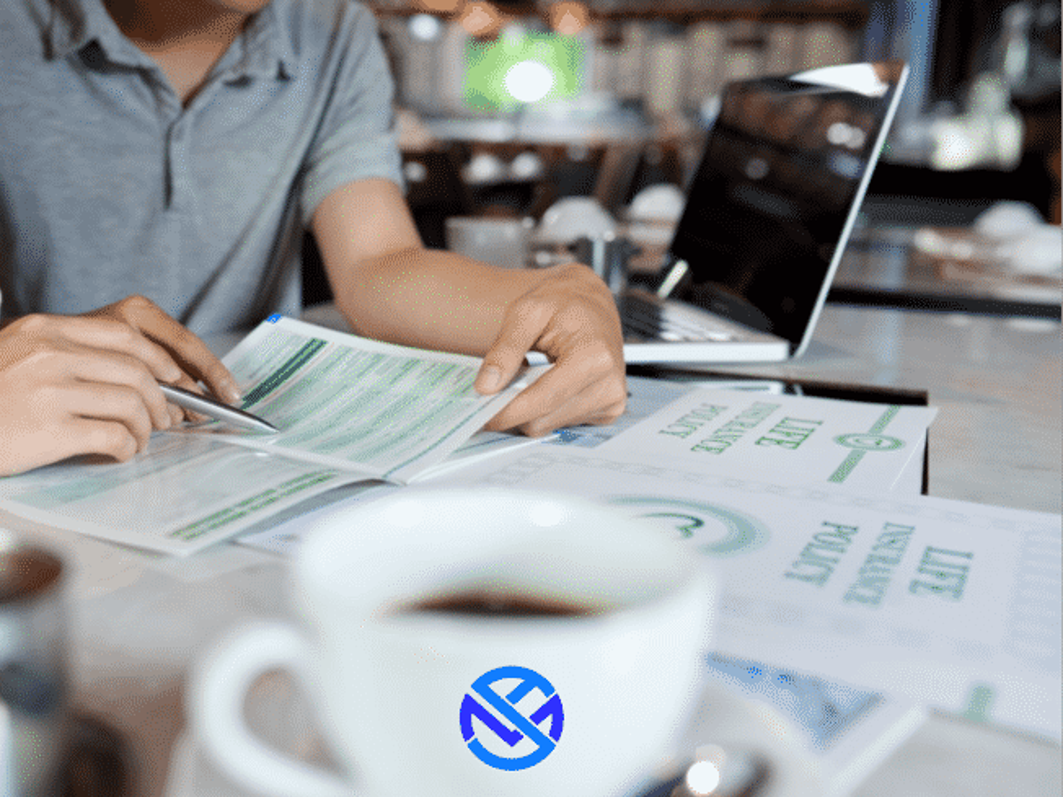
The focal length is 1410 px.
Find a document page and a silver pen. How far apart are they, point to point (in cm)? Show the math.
Document page: at (158, 491), depth ≈ 70.8 cm
Silver pen: at (214, 408), depth ≈ 78.9 cm
Offset in the image plane ≈ 4.5 cm
Depth offset = 78.9 - 70.8 = 8.1 cm
Straight-line distance = sqrt(offset in the image plane^2 + depth offset^2) = sqrt(4.5^2 + 8.1^2) = 9.3 cm
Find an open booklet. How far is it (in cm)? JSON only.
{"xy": [282, 468], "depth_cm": 73.8}
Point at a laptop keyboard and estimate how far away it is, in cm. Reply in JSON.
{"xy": [666, 321], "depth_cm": 113.7}
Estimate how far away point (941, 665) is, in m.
0.55
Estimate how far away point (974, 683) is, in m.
0.54
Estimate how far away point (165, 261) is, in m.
1.20
